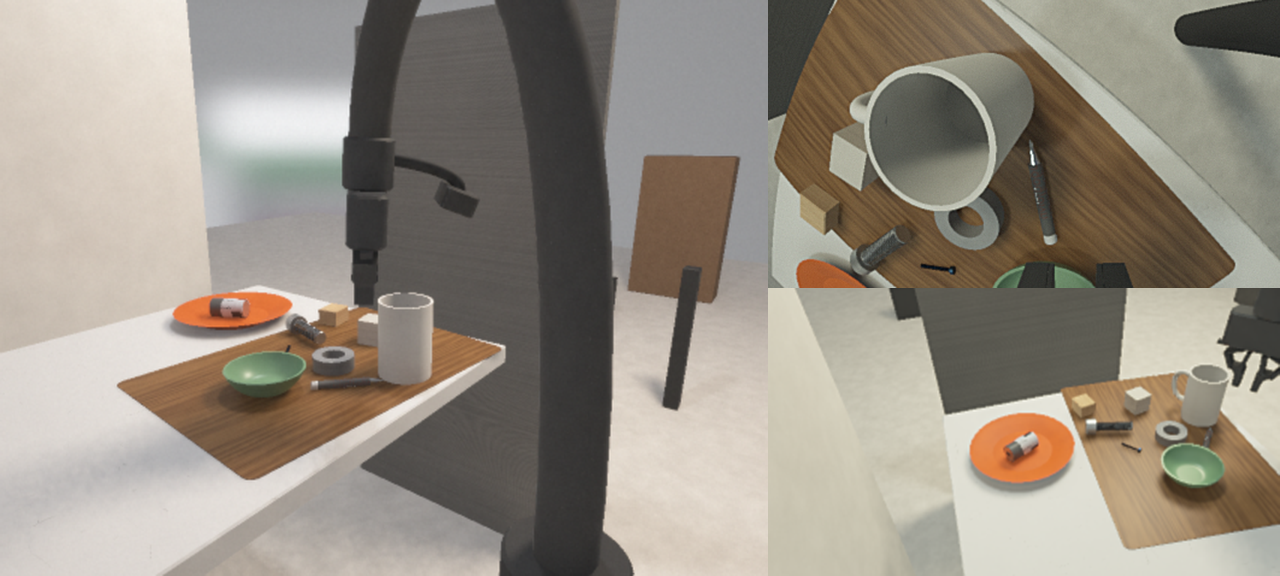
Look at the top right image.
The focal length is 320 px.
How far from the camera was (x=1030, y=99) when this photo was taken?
0.711 ft

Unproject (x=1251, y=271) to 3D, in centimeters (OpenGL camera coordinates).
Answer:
(22.9, -13.1, -24.5)

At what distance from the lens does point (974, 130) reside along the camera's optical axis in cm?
24.4

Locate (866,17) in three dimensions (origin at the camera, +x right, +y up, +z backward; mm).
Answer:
(-137, 107, -235)

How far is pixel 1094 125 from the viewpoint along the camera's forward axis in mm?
229

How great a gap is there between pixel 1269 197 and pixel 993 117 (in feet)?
3.587

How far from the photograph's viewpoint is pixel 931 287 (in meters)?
0.320

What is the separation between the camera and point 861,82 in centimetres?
25.5

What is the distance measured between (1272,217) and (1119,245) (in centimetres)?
98.8

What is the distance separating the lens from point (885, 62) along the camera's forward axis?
0.244m

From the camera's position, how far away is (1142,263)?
0.260m

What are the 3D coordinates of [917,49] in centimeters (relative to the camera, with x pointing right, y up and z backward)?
(-8.5, 7.4, -23.6)

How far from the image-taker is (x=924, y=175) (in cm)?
17.9

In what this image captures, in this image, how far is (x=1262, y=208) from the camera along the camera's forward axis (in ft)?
2.764
